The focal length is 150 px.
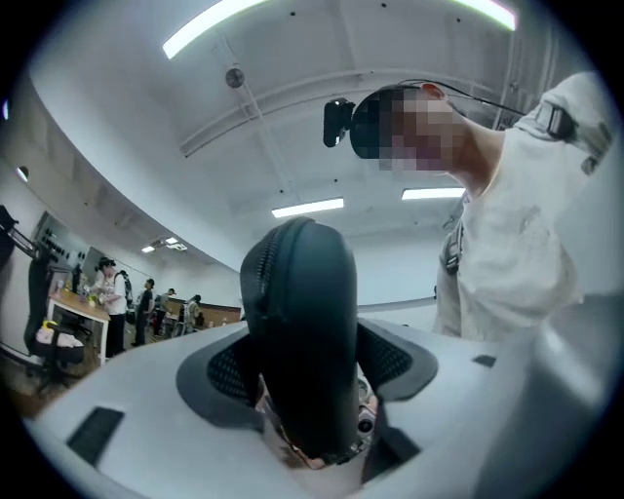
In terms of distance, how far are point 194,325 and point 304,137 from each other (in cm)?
452.9

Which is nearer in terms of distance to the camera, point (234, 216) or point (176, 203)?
point (176, 203)

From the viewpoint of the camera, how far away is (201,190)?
2.238 m

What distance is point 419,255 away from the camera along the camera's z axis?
9.579 feet

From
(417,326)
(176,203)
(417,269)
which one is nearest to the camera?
(176,203)

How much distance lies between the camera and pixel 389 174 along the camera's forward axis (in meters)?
2.286

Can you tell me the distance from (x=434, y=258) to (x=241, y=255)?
4481 mm

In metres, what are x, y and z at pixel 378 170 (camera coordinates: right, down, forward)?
(1.182, -1.347, 2.238)

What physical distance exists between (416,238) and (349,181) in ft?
7.098

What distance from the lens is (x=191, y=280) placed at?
4.212m

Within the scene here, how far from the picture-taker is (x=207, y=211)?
7.816ft

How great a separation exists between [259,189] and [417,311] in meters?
4.093

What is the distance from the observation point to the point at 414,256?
293.9 cm

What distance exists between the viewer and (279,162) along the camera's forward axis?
7.328ft

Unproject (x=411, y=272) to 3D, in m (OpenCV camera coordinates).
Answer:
(2.230, 0.542, 2.837)

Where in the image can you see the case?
(302, 331)

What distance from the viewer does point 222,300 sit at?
3658 mm

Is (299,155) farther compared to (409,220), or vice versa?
(409,220)
